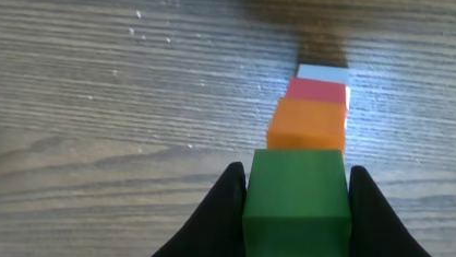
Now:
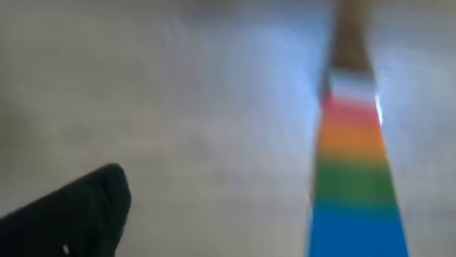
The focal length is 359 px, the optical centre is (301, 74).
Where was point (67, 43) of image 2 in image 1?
[63, 74]
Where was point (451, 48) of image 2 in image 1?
[442, 70]
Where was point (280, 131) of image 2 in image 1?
hidden
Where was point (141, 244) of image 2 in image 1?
out of view
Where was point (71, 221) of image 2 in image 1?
on the gripper
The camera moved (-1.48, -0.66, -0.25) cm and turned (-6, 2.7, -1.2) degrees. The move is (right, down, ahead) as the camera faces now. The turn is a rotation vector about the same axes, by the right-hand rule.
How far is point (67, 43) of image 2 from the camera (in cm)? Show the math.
In image 1: (63, 74)
Lens distortion: small
With the camera's turn undone = (63, 74) rotated by (6, -2.7, 1.2) degrees = (37, 30)
Parallax in x = 37 - 67 = -30 px
Pixels from centre = 37 - 301 = -264 px
Depth = (focal length · move right - pixels from centre · move ahead) / parallax = (359 · (-1.48) - (-264) · (-0.25)) / (-30) = (-531.32 - 66) / (-30) = -597.32 / (-30) = 19.9 cm
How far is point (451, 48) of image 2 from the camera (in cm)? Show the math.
In image 1: (442, 70)
Lens distortion: small
With the camera's turn undone = (442, 70) rotated by (6, -2.7, 1.2) degrees = (424, 35)
Parallax in x = 424 - 451 = -27 px
Pixels from centre = 424 - 301 = 123 px
Depth = (focal length · move right - pixels from centre · move ahead) / parallax = (359 · (-1.48) - 123 · (-0.25)) / (-27) = (-531.32 - (-30.75)) / (-27) = -500.57 / (-27) = 18.5 cm
